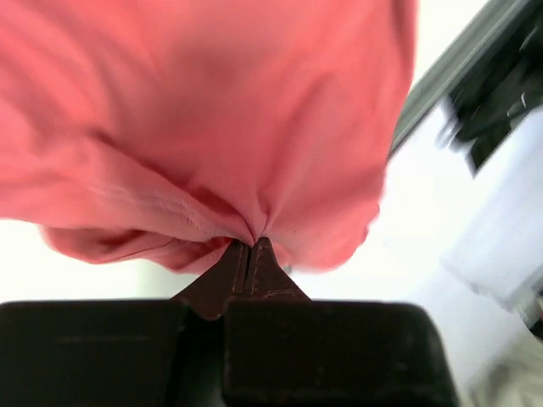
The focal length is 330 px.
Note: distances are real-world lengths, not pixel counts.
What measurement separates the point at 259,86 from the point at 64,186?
127 millimetres

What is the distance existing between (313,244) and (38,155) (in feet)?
0.636

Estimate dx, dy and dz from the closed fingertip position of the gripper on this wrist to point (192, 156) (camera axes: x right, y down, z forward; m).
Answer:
(-0.039, -0.047, 0.053)

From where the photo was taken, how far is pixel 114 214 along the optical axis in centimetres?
18.8

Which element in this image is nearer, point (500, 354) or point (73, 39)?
point (73, 39)

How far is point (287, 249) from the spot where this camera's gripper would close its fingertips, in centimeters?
11.8

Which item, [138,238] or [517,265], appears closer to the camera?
[138,238]

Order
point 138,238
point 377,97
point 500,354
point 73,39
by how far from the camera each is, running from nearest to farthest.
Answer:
point 73,39
point 138,238
point 377,97
point 500,354

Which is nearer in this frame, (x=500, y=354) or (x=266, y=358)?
(x=266, y=358)

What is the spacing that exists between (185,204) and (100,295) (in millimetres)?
112

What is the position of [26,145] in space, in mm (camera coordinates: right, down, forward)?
(-119, -31, 165)

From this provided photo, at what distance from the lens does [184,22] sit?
0.179 meters

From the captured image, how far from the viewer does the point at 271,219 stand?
22.4 centimetres

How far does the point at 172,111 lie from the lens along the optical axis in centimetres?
19.5

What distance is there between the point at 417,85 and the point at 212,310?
0.912 feet

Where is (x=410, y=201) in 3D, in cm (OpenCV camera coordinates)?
(14.5, -0.5, 33.2)

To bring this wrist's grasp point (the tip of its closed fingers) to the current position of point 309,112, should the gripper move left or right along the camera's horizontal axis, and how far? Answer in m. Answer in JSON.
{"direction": "right", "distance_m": 0.035}

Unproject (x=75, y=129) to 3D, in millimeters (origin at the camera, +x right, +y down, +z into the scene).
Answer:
(-99, -41, 173)

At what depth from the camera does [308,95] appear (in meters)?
0.222

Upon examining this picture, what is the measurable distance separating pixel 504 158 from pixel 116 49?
1.318 ft

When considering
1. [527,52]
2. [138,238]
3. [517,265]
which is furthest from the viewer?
[517,265]

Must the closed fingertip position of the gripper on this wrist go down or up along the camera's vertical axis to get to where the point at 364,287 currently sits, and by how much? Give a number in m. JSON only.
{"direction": "down", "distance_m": 0.072}

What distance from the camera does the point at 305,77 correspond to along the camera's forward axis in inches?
8.58

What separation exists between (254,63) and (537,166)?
0.404 m

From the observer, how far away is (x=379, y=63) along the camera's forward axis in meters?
0.241

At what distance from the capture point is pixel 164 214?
0.191 m

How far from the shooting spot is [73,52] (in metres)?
0.163
